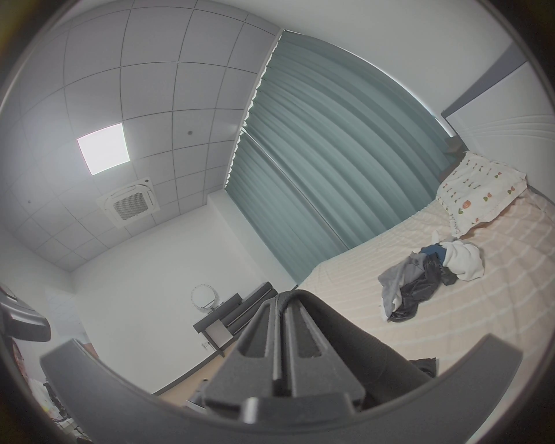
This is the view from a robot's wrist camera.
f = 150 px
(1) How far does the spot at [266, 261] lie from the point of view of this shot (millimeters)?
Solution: I'd estimate 3138 millimeters.
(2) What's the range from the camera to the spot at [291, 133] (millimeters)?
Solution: That's 1801 millimeters.
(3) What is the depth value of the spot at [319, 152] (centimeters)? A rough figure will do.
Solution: 167 centimeters or so.
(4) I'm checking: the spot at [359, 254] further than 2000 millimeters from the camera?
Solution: No
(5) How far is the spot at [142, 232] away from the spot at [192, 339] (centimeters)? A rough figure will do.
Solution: It comes to 247 centimeters.
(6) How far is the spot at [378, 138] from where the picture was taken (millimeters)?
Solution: Its depth is about 1183 millimeters.
